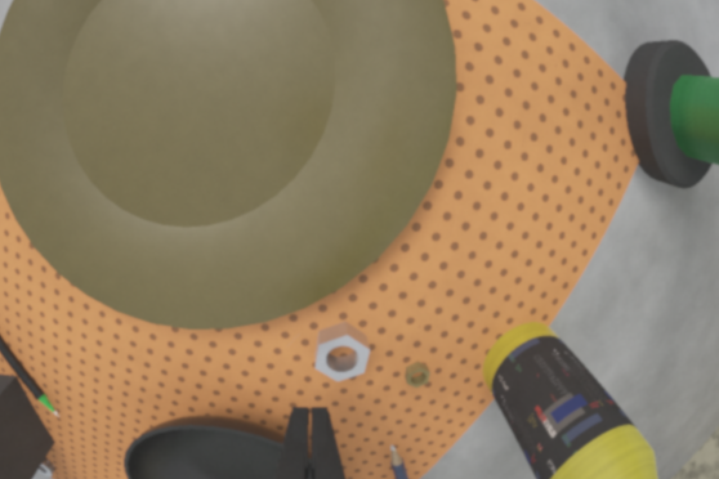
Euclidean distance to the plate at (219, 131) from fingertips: 12.9 cm.
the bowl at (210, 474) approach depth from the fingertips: 4.3 cm.
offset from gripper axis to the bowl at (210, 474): 7.5 cm left, then 11.3 cm down.
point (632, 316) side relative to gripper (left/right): Right.
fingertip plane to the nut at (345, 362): 4.0 cm.
